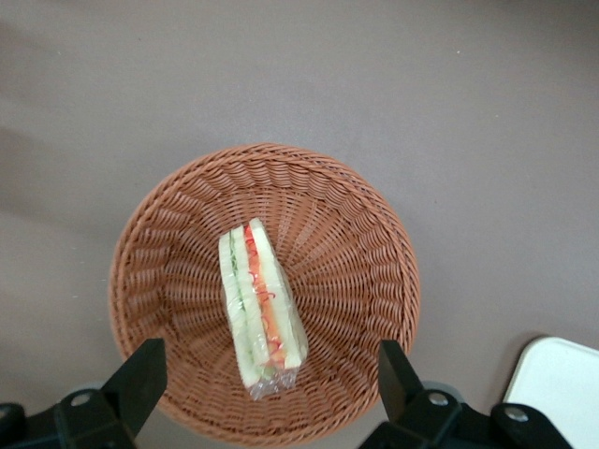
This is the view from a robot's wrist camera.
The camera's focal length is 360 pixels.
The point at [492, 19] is 0.0 centimetres above the tabletop.
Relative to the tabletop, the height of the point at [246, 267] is 6.9 centimetres.
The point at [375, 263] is 2.1 centimetres above the tabletop.
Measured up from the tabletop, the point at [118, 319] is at 5.1 centimetres.
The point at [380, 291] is 2.6 centimetres above the tabletop.
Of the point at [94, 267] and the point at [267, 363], the point at [94, 267] is lower.
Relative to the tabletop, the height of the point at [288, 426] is 4.9 centimetres.
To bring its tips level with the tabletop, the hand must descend 23.2 centimetres.
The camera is 39.1 centimetres above the tabletop.
